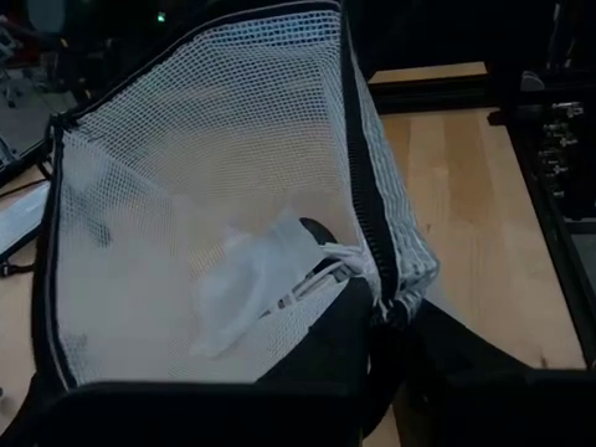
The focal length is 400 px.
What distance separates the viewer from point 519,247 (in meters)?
0.326

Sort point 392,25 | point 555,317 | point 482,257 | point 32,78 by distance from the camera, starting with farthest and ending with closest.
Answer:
point 32,78 > point 392,25 > point 482,257 > point 555,317

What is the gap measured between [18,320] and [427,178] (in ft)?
1.404

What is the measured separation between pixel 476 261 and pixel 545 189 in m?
0.127

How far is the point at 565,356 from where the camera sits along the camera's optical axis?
0.802 ft

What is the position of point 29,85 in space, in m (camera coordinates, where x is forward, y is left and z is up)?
(4.476, 2.839, 1.469)

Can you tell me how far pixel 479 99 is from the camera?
54.6 cm

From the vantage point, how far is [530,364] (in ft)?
0.808

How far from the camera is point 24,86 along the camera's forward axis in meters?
4.458

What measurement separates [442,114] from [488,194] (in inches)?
7.94

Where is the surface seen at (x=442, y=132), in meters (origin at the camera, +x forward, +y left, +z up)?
(0.509, -0.188, 0.118)

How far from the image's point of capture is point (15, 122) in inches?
146.66

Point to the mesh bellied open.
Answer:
[215,212]

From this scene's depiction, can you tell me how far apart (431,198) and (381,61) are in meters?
0.254

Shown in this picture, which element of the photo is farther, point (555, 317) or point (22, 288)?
point (22, 288)

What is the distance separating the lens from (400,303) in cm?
8.5

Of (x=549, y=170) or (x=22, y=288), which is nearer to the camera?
(x=22, y=288)

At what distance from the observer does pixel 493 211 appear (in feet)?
1.211
